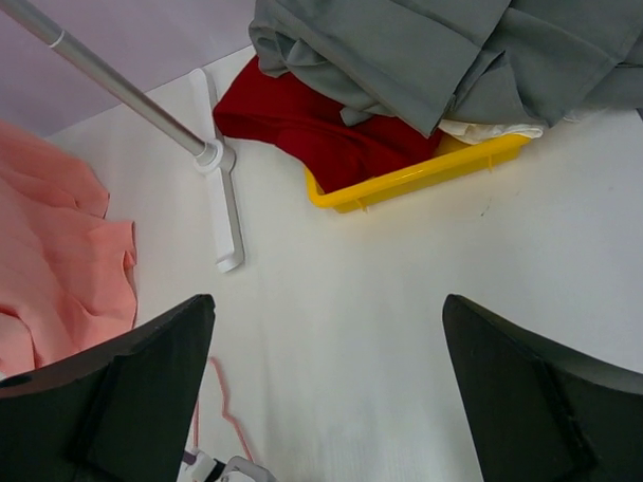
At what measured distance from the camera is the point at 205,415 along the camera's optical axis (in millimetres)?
487

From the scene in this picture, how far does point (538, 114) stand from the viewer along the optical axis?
38.4cm

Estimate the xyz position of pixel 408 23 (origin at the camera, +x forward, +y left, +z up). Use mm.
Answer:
(389, -82, 204)

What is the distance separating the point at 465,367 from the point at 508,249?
336mm

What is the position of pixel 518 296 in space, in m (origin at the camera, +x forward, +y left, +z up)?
(0.405, -0.197, -0.055)

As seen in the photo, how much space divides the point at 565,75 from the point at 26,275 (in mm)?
624

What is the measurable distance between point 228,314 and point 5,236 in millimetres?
283

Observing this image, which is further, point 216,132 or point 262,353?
point 216,132

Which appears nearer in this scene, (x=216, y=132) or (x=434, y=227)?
(x=434, y=227)

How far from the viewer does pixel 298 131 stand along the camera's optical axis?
1.610 feet

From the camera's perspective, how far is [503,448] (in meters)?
0.097

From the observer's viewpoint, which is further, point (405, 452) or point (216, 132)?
point (216, 132)

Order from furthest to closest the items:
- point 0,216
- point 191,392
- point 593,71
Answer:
1. point 0,216
2. point 593,71
3. point 191,392

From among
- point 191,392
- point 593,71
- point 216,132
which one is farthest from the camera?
point 216,132

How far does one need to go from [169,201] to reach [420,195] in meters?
0.381

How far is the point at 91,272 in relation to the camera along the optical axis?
2.027 ft

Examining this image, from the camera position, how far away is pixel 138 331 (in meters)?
0.107

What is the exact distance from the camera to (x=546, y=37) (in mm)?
355

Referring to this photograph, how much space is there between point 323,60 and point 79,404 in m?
0.433

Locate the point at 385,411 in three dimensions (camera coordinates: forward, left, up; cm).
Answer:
(41.4, -6.5, -17.3)

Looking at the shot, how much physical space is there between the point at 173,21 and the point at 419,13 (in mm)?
431

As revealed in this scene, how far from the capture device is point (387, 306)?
45.2 centimetres

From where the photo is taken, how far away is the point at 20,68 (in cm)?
68.8
